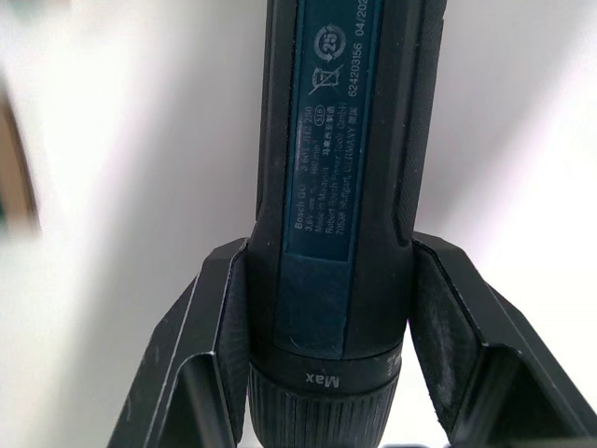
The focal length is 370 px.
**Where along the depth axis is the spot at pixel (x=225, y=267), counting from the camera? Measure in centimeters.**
7.5 cm

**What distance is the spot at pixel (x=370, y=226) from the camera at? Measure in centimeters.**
7.2 cm

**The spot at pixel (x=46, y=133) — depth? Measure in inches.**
4.6 in

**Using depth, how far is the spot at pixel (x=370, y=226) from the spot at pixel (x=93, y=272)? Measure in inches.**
4.1 in

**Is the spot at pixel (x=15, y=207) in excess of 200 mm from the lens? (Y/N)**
N

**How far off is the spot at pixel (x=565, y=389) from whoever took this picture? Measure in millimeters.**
54 mm

